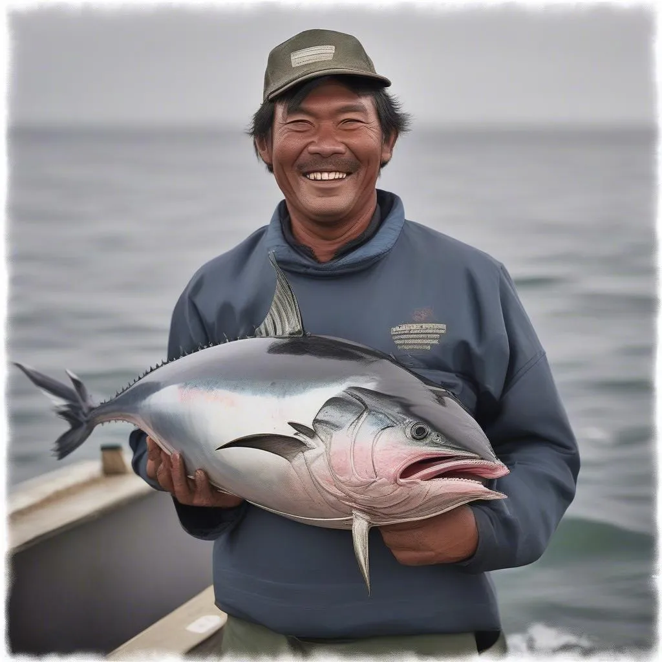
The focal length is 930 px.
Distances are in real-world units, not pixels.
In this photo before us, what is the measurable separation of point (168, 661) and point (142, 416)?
127 centimetres

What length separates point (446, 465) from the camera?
1.72 m

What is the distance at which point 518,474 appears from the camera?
2.09m

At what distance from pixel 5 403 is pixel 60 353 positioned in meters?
6.57

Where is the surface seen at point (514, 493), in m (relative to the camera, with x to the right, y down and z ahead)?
(0.41, 0.36, 2.05)

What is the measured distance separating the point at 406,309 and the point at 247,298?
397mm

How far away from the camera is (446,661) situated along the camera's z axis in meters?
2.12

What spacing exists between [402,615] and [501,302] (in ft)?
2.44

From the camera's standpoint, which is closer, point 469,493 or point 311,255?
point 469,493

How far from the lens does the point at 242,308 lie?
2.23m

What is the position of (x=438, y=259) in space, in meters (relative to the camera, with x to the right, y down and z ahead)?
(0.25, -0.17, 2.15)

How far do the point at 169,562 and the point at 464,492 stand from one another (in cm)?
240

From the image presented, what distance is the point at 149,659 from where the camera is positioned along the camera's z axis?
10.6 feet

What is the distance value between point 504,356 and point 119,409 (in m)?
0.93

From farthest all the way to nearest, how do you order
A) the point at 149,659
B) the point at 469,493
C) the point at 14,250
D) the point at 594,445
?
the point at 14,250 > the point at 594,445 > the point at 149,659 > the point at 469,493

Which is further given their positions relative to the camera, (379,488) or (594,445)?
(594,445)

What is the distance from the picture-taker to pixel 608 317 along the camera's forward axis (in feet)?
32.6

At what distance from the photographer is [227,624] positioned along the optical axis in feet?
7.51

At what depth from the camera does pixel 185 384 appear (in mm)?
2035

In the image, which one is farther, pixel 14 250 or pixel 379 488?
pixel 14 250

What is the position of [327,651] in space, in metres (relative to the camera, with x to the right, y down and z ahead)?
(-0.01, 0.73, 2.11)

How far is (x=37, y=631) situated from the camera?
3279 mm

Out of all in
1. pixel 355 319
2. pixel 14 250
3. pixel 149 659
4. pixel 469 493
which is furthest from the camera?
pixel 14 250
